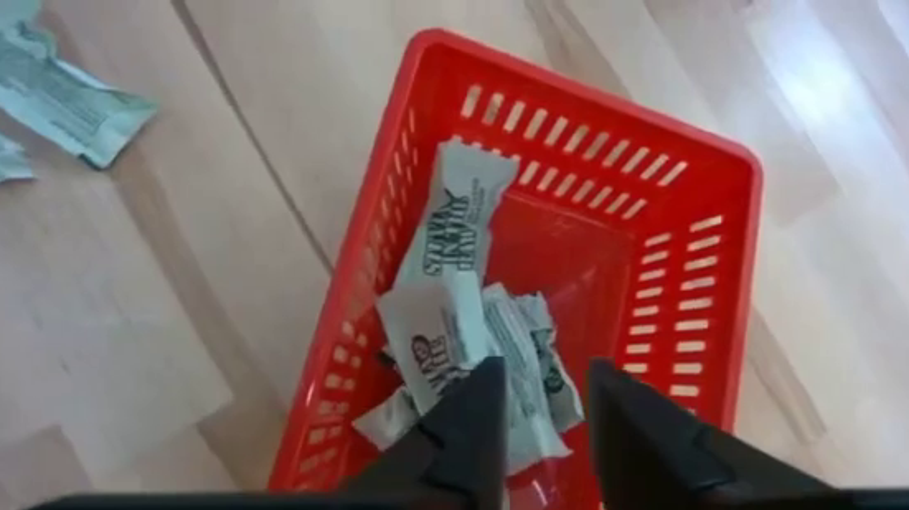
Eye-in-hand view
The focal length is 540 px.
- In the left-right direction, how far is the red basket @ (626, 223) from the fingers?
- Right 1.3 in
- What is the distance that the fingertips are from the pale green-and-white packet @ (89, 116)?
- Approx. 6.5 in
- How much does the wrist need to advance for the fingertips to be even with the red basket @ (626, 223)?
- Approx. 4.1 in
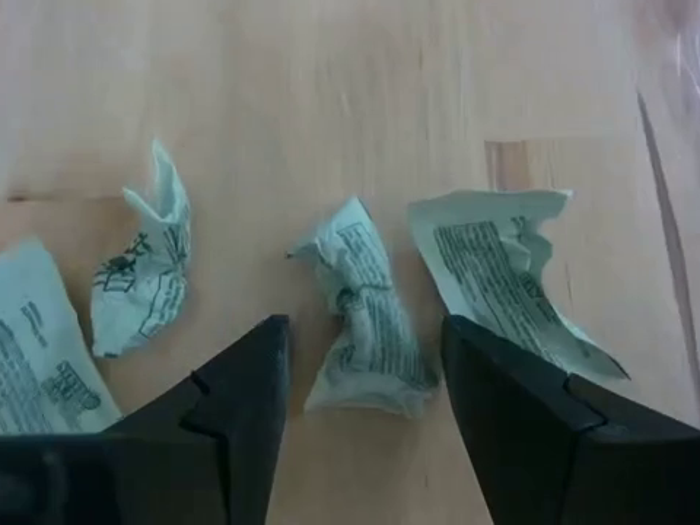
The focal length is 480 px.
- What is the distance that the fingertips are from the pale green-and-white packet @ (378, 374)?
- Approx. 0.3 in
